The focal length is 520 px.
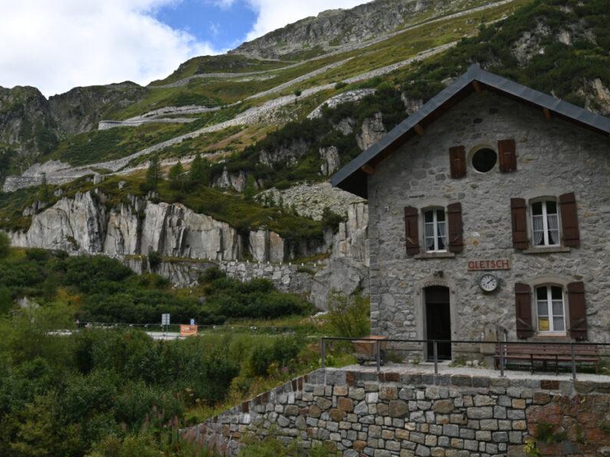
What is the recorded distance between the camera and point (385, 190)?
16.2 metres

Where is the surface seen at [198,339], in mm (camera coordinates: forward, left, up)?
(23772, 4945, -5123)

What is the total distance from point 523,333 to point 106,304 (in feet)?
107

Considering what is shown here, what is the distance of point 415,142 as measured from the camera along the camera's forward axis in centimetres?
1597

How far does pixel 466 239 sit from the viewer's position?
48.6ft

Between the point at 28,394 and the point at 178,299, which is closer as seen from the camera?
the point at 28,394

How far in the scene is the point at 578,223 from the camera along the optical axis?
1369 centimetres

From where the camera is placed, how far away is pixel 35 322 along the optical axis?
20.9 metres

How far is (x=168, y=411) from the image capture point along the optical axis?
1583 cm

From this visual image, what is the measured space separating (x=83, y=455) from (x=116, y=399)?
6.32ft

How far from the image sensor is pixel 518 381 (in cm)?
1022

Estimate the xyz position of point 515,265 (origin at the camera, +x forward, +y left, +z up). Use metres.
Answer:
(14.14, -5.66, -1.00)

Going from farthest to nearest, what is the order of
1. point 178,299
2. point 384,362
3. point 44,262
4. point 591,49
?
point 591,49 → point 44,262 → point 178,299 → point 384,362

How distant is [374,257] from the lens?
1590 cm

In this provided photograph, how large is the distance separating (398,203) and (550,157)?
427 centimetres

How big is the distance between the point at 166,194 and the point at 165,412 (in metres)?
46.0

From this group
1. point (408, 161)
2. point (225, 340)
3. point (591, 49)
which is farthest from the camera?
point (591, 49)

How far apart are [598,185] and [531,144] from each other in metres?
2.00

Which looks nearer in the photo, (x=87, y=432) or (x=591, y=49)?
(x=87, y=432)

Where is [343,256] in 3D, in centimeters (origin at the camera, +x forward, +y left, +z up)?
(4344, -320, -239)

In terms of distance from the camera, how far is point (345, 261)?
4168 cm

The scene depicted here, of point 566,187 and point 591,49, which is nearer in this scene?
point 566,187

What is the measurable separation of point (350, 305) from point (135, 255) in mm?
37244
